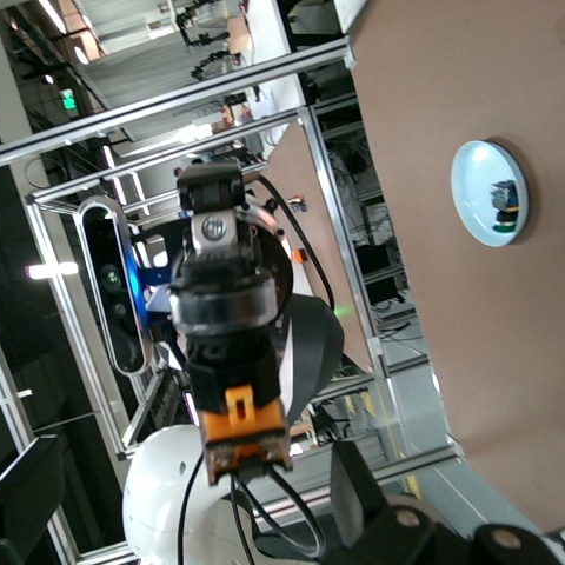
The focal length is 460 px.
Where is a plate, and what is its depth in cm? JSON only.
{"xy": [490, 191], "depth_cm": 76.5}
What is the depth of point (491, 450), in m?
1.073
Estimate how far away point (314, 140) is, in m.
1.821
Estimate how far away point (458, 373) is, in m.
1.127
